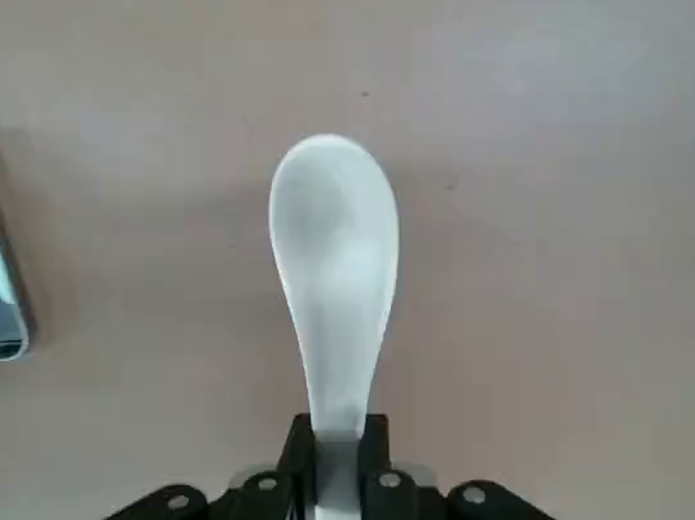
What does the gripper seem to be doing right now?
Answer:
Holding a white spoon by its handle
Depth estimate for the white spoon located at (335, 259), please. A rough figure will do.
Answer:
14 cm.
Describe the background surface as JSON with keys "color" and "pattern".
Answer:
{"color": "pale pinkish-grey", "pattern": "plain"}
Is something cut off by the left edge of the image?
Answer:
Yes, a greyish object with a rounded corner
